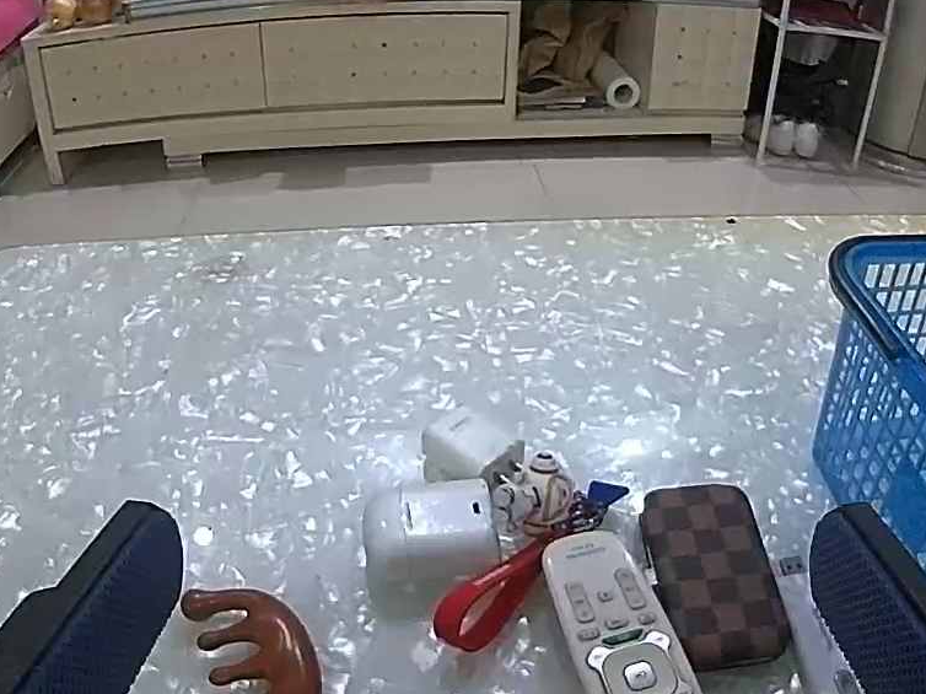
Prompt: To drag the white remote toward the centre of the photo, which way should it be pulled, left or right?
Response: left

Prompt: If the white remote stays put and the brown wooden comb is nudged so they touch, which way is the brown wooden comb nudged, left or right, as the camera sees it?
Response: right

